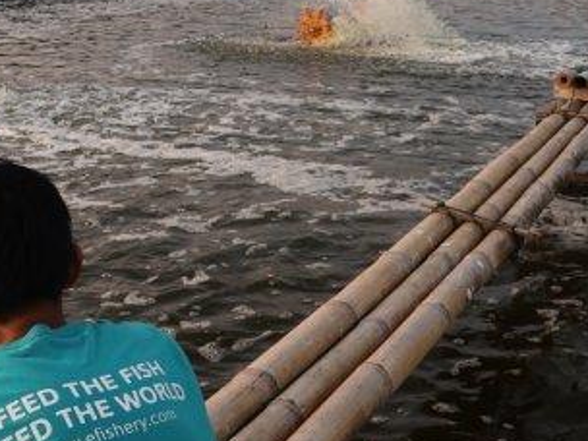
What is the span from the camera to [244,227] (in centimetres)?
866

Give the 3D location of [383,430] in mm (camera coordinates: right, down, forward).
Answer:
(532, 1232, 5354)

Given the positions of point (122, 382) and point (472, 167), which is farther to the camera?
point (472, 167)

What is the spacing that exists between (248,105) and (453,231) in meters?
8.08

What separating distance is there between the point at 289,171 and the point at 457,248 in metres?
4.78

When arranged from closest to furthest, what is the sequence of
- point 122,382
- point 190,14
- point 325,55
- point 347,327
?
1. point 122,382
2. point 347,327
3. point 325,55
4. point 190,14

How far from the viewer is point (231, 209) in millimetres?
9150

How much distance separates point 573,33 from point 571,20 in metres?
3.63

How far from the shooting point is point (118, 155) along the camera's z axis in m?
11.0

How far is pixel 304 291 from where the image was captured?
7.26 metres

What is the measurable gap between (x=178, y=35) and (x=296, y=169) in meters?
11.9

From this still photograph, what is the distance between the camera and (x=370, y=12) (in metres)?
21.3

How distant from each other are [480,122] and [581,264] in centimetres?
551

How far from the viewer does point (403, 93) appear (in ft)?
49.3

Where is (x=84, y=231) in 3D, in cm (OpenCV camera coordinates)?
(-196, 9, 844)

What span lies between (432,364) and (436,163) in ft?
17.1

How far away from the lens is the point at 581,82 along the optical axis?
972 cm

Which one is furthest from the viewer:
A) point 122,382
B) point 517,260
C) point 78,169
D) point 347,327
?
point 78,169

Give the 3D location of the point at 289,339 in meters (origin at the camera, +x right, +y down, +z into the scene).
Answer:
(-0.02, 0.58, 4.44)

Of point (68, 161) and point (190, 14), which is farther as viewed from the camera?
point (190, 14)

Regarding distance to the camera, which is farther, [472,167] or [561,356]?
[472,167]

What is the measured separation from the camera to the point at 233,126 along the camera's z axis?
12.6 meters

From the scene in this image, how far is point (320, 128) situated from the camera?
41.3 ft
